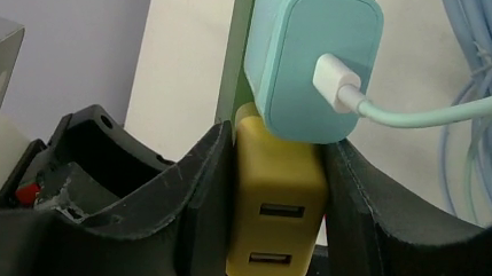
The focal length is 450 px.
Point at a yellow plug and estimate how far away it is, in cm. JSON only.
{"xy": [282, 184], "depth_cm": 11.8}
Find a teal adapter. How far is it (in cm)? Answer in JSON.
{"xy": [309, 16], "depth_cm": 10.9}
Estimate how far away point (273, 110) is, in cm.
11.7
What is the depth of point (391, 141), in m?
0.275
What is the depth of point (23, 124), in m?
0.533
